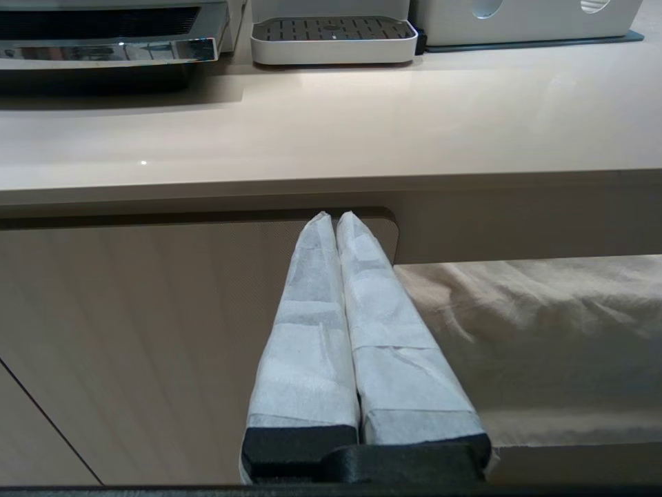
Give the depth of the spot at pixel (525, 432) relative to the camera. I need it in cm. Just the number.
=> 72.8
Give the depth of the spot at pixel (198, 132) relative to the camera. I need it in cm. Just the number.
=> 39.3
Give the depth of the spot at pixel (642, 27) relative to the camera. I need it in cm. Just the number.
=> 65.9
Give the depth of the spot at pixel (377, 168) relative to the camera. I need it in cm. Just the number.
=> 35.7
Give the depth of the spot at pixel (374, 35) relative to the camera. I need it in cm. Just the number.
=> 51.6
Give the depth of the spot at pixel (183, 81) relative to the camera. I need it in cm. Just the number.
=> 45.7
